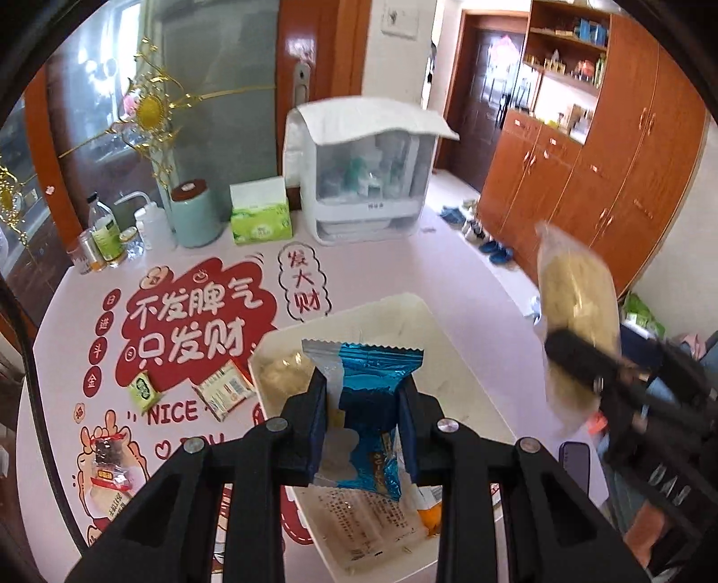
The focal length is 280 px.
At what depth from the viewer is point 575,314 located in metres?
0.099

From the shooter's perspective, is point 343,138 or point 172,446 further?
point 343,138

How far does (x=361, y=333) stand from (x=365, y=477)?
0.972 feet

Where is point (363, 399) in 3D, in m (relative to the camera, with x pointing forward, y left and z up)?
(0.105, -0.002, -0.038)

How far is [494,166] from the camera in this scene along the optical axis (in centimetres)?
175.1

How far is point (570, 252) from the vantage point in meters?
0.107

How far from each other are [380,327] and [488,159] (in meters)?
2.751

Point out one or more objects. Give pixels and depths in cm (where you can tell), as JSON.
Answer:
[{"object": "orange packet", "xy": [429, 520], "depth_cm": 23.7}, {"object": "red label", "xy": [110, 476]}, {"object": "clear wrapped bar", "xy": [359, 525]}, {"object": "pink printed table", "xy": [449, 269], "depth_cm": 56.7}, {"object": "white tray", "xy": [453, 359], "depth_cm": 33.6}, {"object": "white barcode packet", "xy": [223, 389], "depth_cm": 33.8}]

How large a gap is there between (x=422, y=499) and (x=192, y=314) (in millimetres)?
458

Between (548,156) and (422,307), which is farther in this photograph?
(548,156)

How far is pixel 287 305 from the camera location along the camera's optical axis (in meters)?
0.465

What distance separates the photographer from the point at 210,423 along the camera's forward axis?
31.6 cm

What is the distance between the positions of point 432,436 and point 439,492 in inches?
10.21

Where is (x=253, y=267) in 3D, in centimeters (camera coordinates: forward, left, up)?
(51.9, 20.6, 7.1)

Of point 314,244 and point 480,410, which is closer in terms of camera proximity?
point 480,410

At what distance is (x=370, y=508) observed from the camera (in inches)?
8.86

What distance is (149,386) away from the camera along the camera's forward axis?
313 mm

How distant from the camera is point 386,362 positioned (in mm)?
108
